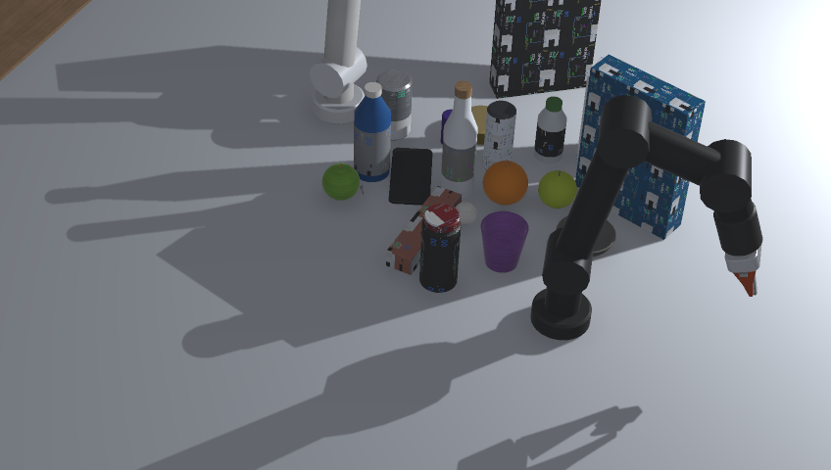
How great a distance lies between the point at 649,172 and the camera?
2.640 metres

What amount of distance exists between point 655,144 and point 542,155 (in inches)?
23.98

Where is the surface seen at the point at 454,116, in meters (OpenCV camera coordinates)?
(0.067, -0.207, 2.662)

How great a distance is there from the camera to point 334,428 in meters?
2.358

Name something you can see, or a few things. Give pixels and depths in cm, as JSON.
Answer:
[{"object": "bottle", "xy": [372, 135], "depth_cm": 271.9}]

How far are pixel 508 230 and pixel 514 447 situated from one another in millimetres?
448

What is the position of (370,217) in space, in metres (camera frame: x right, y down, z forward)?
(-0.079, -0.030, 2.720)

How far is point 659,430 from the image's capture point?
2376 mm

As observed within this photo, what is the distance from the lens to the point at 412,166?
9.236ft

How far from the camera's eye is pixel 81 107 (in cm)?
292.8

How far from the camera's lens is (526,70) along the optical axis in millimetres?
2959

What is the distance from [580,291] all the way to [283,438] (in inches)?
20.56

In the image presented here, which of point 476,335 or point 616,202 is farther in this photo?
point 616,202

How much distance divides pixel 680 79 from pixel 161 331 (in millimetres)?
1190

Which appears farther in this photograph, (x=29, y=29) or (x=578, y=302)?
(x=29, y=29)

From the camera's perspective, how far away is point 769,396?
2436 mm

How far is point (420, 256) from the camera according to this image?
8.387 feet
